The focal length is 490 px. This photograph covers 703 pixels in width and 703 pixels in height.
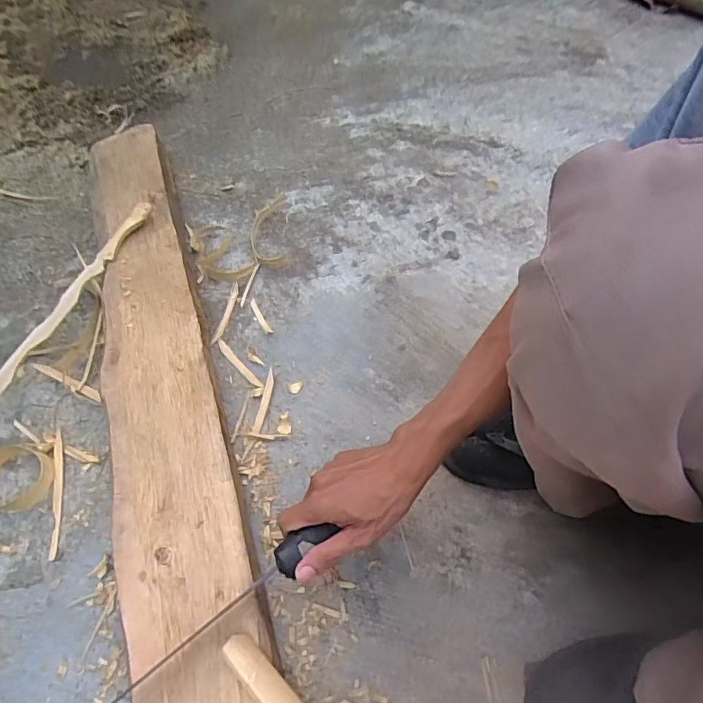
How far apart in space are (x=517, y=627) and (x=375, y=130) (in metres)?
0.768

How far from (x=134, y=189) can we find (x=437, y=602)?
2.121ft

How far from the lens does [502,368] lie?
0.393 meters

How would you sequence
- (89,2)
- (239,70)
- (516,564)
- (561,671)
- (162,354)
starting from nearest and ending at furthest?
1. (561,671)
2. (516,564)
3. (162,354)
4. (239,70)
5. (89,2)

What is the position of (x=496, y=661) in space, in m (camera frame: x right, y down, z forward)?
(0.134, 0.286, 0.456)

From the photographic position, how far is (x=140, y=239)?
25.77 inches

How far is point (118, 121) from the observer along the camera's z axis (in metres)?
0.879

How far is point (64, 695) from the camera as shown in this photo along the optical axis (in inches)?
17.64

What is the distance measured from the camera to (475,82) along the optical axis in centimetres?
92.8

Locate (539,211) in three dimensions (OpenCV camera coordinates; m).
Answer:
(0.283, -0.210, 0.741)

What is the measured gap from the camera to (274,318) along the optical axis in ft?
2.165

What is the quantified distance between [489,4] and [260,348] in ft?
3.180

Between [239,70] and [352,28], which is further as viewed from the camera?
[352,28]

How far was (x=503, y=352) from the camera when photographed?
15.41 inches

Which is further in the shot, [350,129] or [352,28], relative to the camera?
[352,28]

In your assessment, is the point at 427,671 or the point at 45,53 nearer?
the point at 427,671

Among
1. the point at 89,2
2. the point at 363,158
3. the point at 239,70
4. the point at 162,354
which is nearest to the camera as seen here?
the point at 162,354

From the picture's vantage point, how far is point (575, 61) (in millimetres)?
957

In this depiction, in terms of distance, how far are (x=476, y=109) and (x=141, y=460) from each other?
79.9cm

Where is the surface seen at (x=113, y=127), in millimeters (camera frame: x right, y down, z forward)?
(-421, -396, 871)

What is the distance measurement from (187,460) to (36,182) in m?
0.587

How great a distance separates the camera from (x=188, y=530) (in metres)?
0.474

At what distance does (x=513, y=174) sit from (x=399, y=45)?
0.419m
